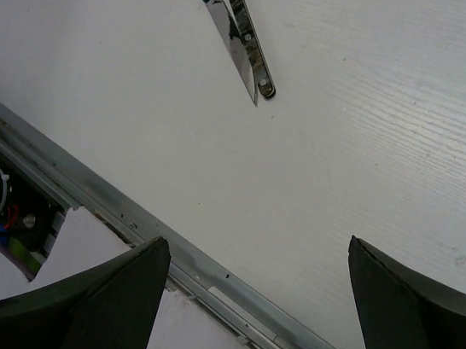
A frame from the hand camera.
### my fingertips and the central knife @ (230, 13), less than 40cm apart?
yes

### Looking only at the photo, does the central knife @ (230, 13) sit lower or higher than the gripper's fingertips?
higher

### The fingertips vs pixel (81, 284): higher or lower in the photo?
higher

